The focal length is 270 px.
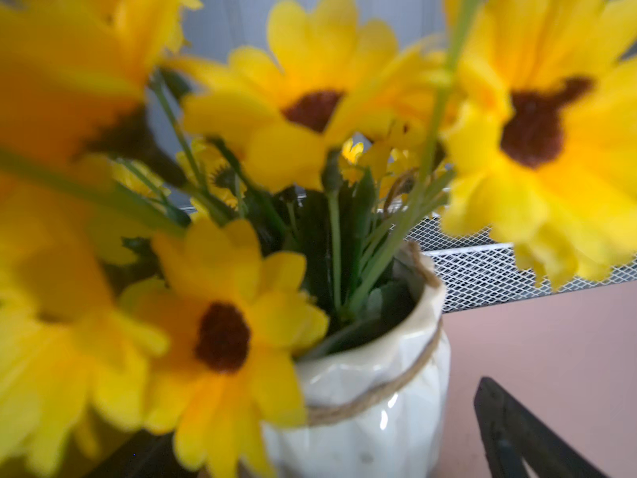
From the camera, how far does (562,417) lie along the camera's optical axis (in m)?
0.118

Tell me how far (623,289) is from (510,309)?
93 mm

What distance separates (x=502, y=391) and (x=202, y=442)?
0.276 ft

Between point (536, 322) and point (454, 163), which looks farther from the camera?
point (536, 322)

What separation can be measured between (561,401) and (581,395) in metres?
0.012

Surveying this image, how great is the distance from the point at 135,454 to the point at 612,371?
8.44 inches

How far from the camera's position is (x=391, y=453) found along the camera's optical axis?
2.89 inches

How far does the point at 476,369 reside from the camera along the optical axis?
14.6cm

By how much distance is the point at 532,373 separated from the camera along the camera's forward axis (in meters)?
0.139

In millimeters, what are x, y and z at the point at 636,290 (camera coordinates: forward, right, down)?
(178, 237, 36)

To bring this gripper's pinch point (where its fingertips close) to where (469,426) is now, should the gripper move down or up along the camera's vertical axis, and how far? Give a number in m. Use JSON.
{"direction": "down", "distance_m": 0.034}

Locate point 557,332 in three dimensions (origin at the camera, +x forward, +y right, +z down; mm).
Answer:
(159, 155, 56)

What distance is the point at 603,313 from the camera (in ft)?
0.544

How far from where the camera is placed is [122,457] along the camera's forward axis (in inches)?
2.59

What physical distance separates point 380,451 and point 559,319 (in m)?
0.175

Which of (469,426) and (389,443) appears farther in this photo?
(469,426)

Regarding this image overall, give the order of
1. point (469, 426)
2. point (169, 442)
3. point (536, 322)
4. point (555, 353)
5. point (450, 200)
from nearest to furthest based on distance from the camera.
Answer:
1. point (450, 200)
2. point (169, 442)
3. point (469, 426)
4. point (555, 353)
5. point (536, 322)

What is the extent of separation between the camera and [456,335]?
170mm

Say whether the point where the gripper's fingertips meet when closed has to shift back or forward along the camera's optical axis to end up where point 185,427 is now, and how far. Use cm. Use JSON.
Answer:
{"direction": "back", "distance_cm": 3.3}

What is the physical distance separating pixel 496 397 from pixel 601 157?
0.067 metres

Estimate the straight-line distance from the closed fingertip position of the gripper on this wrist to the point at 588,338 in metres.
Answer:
0.169

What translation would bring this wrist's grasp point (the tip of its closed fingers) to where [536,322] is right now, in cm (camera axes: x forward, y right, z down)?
(7.4, 13.9, 0.3)

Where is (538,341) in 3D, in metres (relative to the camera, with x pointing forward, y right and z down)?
(0.156, 0.138, 0.060)

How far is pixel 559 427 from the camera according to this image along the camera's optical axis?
0.376ft

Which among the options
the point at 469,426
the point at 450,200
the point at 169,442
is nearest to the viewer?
the point at 450,200

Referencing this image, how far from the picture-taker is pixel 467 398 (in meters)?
0.133

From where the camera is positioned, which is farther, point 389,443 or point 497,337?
point 497,337
